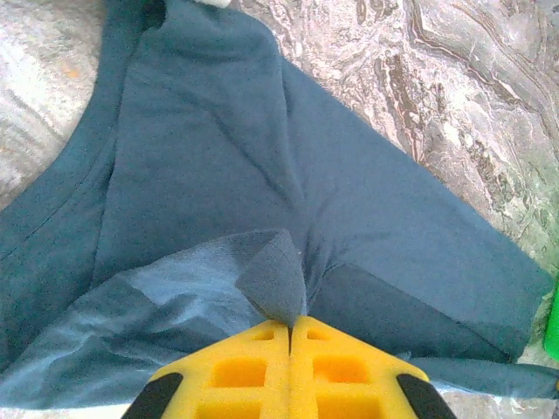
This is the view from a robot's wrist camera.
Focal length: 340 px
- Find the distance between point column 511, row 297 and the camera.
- 48.6 cm
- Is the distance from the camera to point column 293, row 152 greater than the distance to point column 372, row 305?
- Nope
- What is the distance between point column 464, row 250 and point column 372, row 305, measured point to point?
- 15.2 cm
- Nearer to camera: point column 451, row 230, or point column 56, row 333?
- Point column 56, row 333
